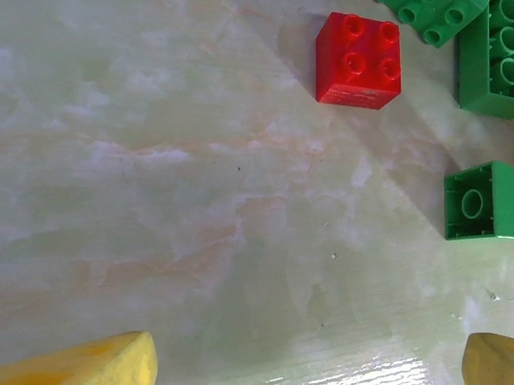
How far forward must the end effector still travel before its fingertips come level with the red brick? 91 mm
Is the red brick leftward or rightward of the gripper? right
